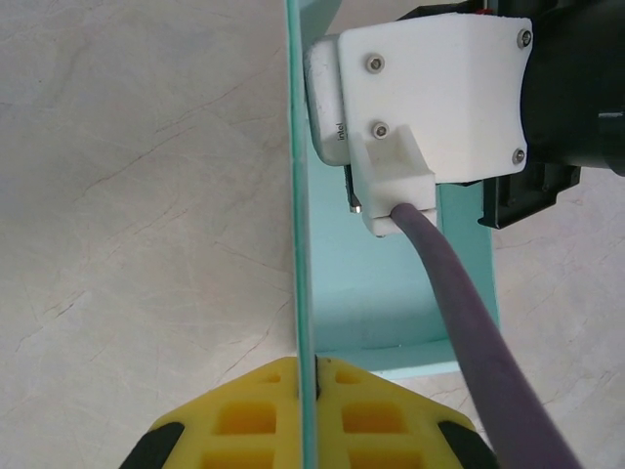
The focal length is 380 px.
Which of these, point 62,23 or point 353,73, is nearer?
point 353,73

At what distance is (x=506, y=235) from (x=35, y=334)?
291mm

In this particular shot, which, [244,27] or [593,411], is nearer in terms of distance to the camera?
[244,27]

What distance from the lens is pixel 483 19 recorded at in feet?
0.392

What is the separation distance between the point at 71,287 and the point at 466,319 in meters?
0.192

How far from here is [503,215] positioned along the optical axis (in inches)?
6.22

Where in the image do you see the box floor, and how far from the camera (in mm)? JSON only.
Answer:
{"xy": [386, 283], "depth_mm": 227}

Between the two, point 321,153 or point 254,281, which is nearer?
point 321,153

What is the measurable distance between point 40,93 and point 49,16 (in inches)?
1.59

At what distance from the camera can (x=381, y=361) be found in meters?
0.208

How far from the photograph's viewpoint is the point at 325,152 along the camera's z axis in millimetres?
125

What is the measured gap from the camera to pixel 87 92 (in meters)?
0.197

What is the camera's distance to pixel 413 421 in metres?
0.062

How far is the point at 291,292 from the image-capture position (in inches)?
8.78

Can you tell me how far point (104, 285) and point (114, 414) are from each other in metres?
0.066

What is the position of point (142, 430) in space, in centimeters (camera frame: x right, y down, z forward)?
(-8.5, 10.0, 19.6)

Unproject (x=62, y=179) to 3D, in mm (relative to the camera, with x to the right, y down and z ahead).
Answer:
(-123, -28, 192)

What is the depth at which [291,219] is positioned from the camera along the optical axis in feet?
0.754
